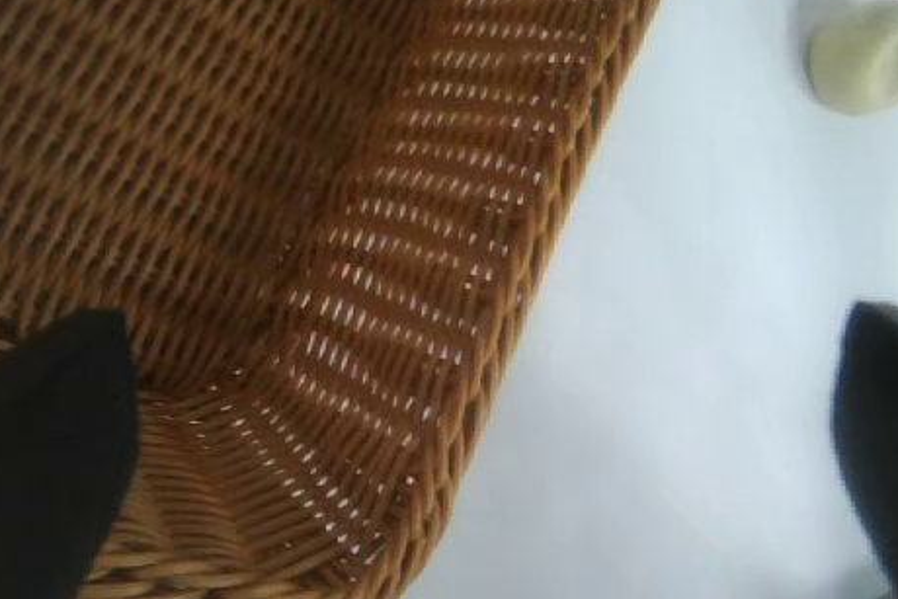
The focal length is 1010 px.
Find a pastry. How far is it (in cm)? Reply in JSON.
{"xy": [871, 53], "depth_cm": 47.4}
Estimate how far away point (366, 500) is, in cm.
27.2
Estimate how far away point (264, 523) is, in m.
0.263
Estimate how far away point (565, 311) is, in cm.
41.1
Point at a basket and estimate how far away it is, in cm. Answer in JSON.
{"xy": [311, 116], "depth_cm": 33.1}
